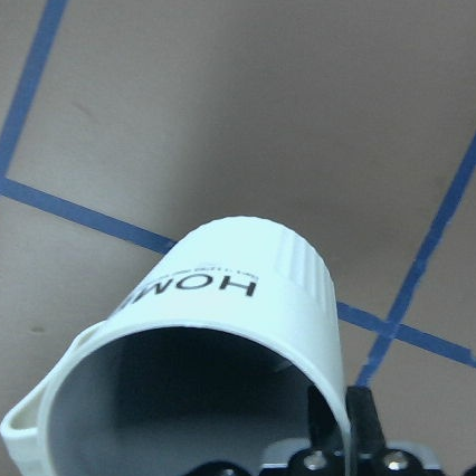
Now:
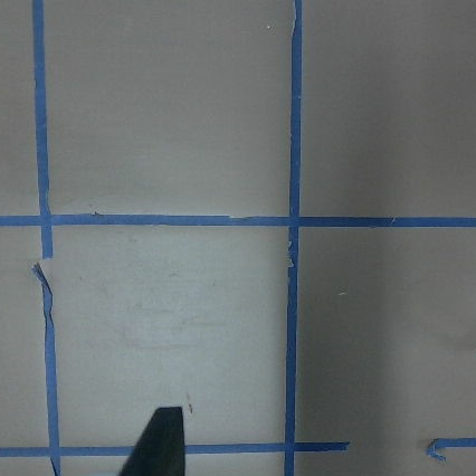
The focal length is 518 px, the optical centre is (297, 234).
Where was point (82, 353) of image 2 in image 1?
out of view
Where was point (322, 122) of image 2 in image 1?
[96, 26]
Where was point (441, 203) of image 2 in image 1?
hidden
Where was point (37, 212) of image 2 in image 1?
out of view
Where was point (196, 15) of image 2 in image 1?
out of view
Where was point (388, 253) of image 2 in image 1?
hidden
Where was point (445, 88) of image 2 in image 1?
[335, 54]
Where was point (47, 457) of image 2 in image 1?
out of view
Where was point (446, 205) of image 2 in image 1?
hidden
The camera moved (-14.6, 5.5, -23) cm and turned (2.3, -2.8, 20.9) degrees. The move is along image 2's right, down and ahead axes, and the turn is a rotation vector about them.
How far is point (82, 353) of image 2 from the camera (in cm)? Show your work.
In image 1: out of view, so can't triangulate
Estimated depth ≈ 52.0 cm
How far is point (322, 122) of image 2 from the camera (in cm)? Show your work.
In image 1: (96, 26)
Lens distortion: small
With the camera's turn undone = (96, 26) rotated by (-2.3, 2.8, -20.9) degrees = (71, 131)
Parallax in x = 71 - 322 = -251 px
Pixels from centre = 71 - 297 = -226 px
Depth = (focal length · move right - pixels from centre · move ahead) / parallax = (518 · (-14.6) - (-226) · (-23)) / (-251) = (-7562.8 - 5198) / (-251) = -12760.8 / (-251) = 50.8 cm
